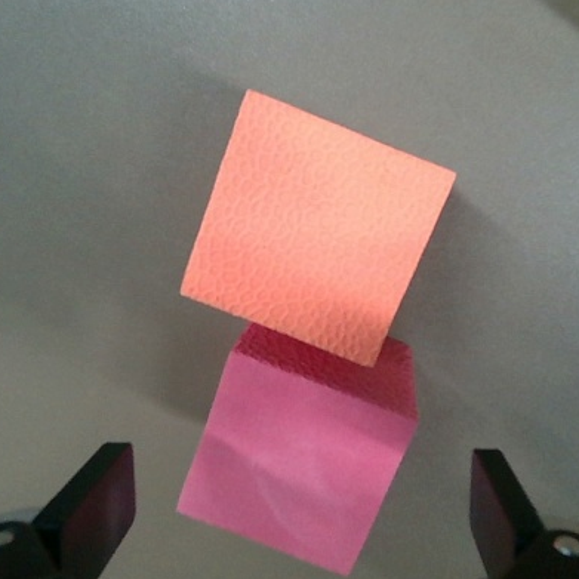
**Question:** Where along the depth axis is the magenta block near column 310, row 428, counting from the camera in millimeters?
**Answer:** Somewhere near 171 mm.

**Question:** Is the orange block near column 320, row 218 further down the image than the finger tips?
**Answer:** No.

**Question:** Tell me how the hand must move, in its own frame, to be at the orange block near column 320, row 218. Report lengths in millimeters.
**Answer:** 5 mm right, 74 mm up and 3 mm back in the hand's frame.

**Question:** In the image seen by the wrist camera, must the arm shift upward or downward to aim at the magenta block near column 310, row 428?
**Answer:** Up in the wrist-cam view.

